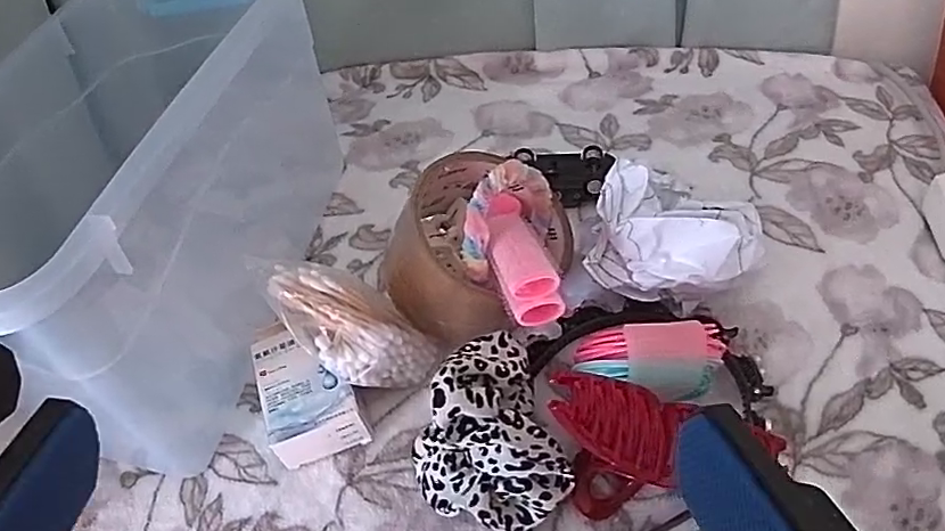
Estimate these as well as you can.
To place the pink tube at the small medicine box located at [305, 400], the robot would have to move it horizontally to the left in the image.
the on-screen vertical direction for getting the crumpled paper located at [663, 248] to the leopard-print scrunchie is down
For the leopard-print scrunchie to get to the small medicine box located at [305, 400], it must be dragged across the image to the left.
